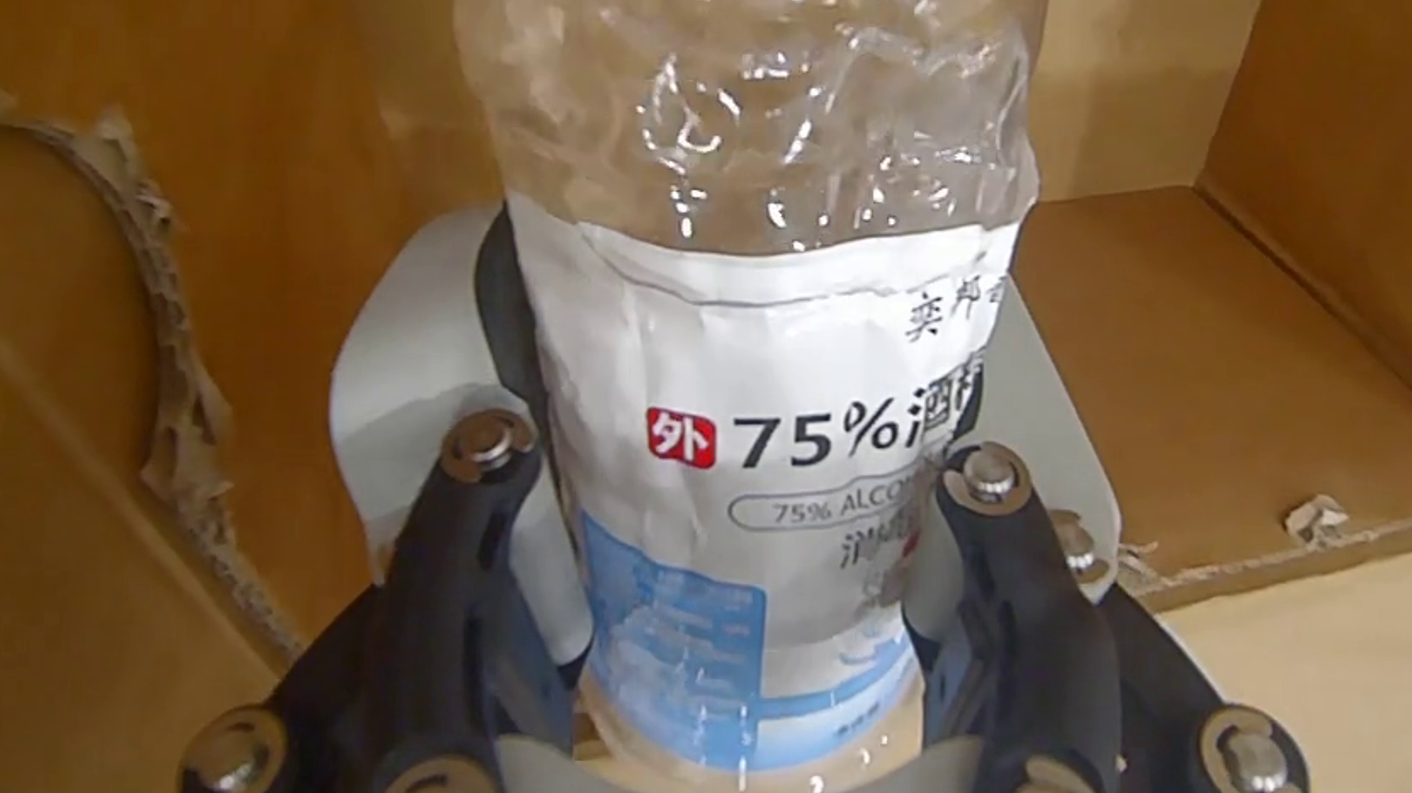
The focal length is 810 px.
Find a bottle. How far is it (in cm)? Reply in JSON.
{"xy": [753, 87], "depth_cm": 7.5}
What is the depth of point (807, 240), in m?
0.08
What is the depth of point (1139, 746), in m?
0.07
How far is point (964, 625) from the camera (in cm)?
9.0
